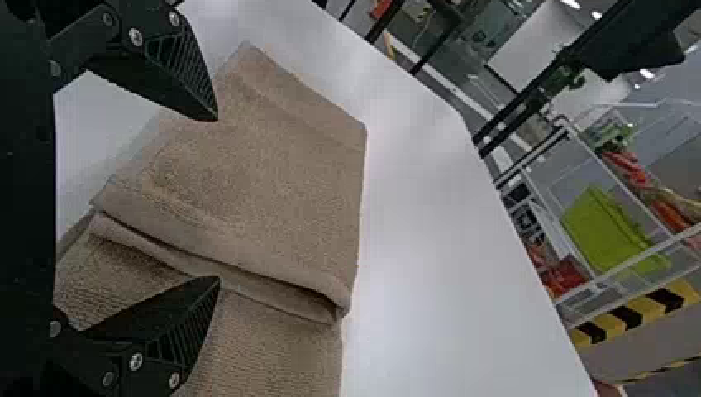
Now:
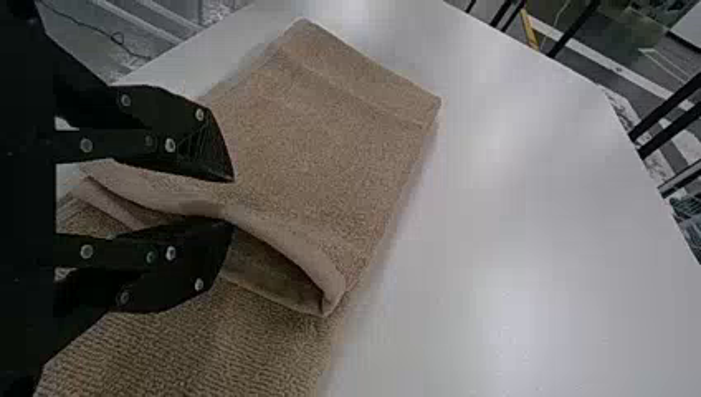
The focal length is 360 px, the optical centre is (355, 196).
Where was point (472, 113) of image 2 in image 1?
[376, 129]
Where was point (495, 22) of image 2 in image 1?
[366, 39]
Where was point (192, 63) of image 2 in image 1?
hidden
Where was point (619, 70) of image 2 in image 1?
[454, 90]
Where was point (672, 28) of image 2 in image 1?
[488, 62]
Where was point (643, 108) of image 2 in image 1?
[472, 124]
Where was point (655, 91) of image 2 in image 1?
[479, 111]
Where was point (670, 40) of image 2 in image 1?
[487, 71]
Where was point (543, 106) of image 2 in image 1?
[421, 125]
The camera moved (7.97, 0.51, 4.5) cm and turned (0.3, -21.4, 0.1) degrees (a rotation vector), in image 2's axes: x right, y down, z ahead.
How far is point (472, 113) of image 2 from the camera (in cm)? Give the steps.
Match in image 1: (376, 129)
Lens distortion: small
Without the rotation = (376, 129) rotated by (-0.3, 21.4, -0.1) degrees = (521, 124)
Shift in x = 521 - 472 = 49 px
Pixels from centre = 521 - 355 = 166 px
Depth = (focal length * move right - pixels from centre * move ahead) / shift = (360 * 7.97 - 166 * 4.5) / 49 = (2869.2 - 747) / 49 = 2122.2 / 49 = 43.3 cm
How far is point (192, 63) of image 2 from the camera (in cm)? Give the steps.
Match in image 1: hidden, so can't triangulate
Depth by eye ≈ 30.4 cm
